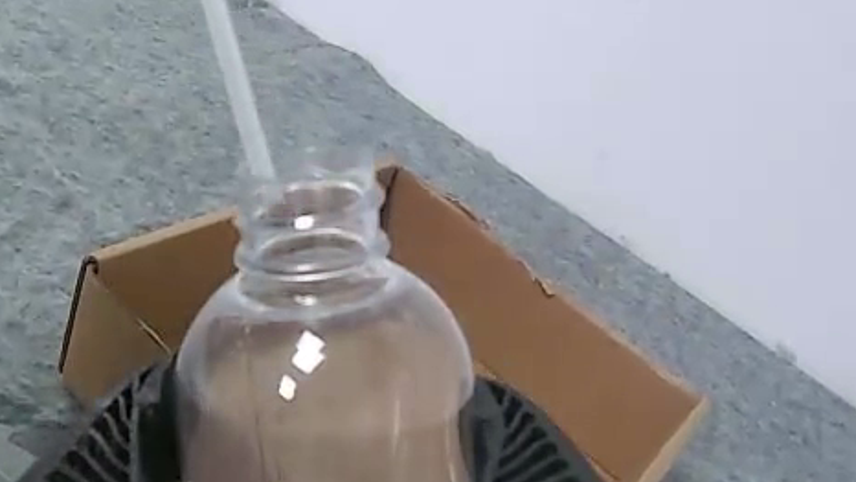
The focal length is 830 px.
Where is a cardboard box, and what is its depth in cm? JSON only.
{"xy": [129, 333], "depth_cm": 24.0}
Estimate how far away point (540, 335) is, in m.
0.332
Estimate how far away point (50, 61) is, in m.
0.412
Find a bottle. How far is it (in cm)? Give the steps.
Position in the image: (324, 370)
Opposite edges: (180, 407), (461, 407)
Span in the image = 461 - 180 = 281 px
Physical span ≈ 4.0 cm
Distance = focal length * physical span / span in the image = 830 * 4.0 / 281 = 11.8 cm
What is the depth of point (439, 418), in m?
0.114
